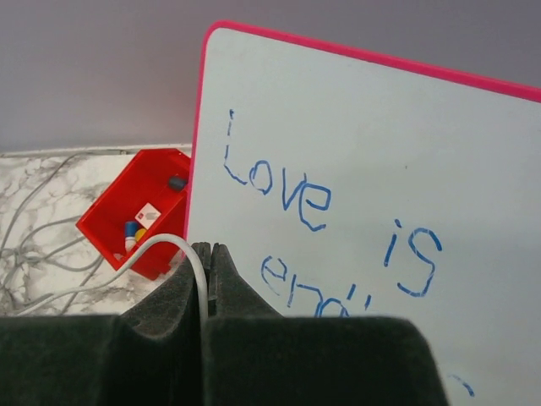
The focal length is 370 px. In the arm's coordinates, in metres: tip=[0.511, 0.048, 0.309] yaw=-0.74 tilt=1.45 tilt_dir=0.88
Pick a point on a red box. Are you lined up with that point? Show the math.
Red box: at (139, 188)
Spot straight below the gripper: (323, 365)
Offset right in the picture ≈ -0.225 m
Offset up in the picture ≈ 0.249 m
Picture right, in the arm's axes = (cos(yaw), sin(yaw)) = (cos(-0.74), sin(-0.74)) = (0.738, -0.674)
Picture up, in the arm's axes = (-sin(yaw), cos(yaw)) = (0.674, 0.738)
Move = offset right × picture right + offset up × picture up = -0.225 × (0.738, -0.674) + 0.249 × (0.674, 0.738) = (0.002, 0.335) m
Goal = tip + move = (0.511, 0.048) + (0.002, 0.335) = (0.513, 0.383) m
Distance to move = √(0.002² + 0.335²) = 0.335 m
Lined up (within 0.02 m)? 0.335 ≥ 0.02, so no
